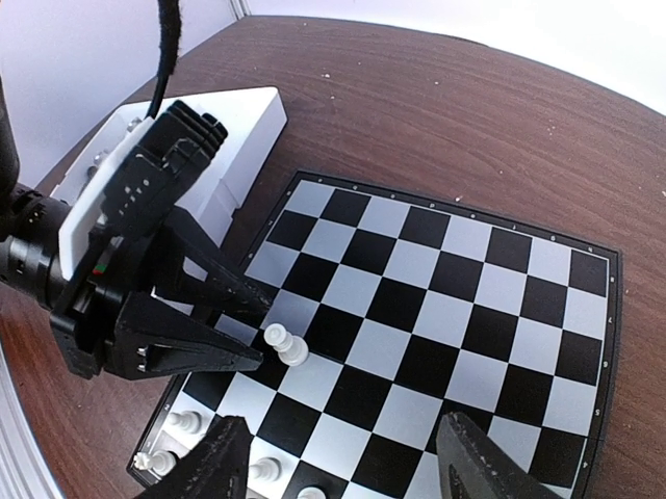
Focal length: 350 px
<question>How far do I shift left or right to line up with the white pawn at x=292, y=350, in inches? Round it. Just the number. Use signs: + is right.</question>
<answer>-1</answer>
<question>Along the gripper's pointing direction, how far is the fingertip plane from the white pawn at x=292, y=350, in inches? Round it. Just the number.</question>
<answer>4</answer>
